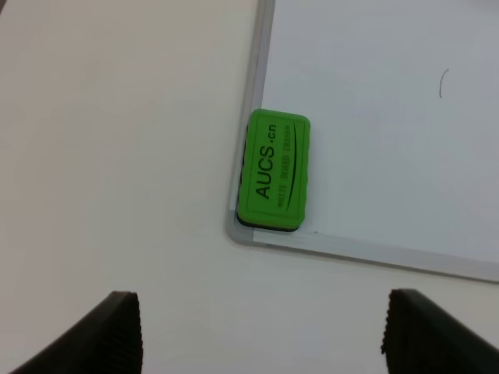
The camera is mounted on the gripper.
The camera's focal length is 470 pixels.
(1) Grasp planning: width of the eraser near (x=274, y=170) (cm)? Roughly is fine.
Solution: 6 centimeters.
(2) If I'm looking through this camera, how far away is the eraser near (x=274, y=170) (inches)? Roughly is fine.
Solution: 16 inches.
